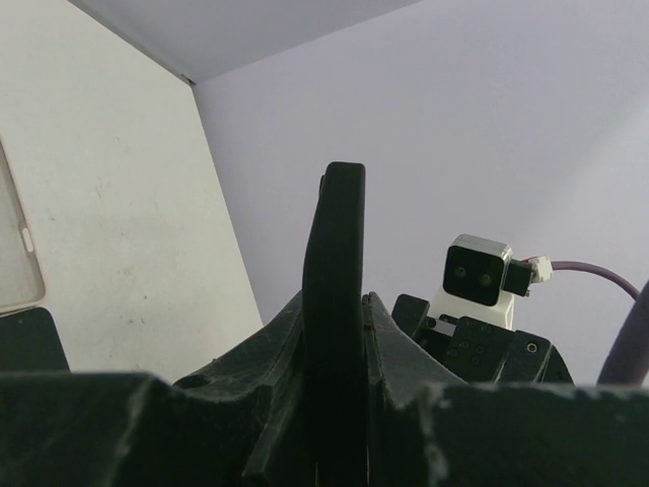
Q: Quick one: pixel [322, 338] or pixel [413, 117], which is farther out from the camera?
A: Pixel [413, 117] is more distant.
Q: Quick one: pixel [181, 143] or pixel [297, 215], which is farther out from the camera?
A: Pixel [297, 215] is more distant.
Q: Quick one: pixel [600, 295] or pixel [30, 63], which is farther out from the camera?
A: Pixel [600, 295] is more distant.
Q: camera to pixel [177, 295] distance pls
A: Somewhere near 0.562 meters.
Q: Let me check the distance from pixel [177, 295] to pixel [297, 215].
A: Somewhere around 0.336 meters.
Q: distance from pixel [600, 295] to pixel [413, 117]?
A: Roughly 0.477 meters.
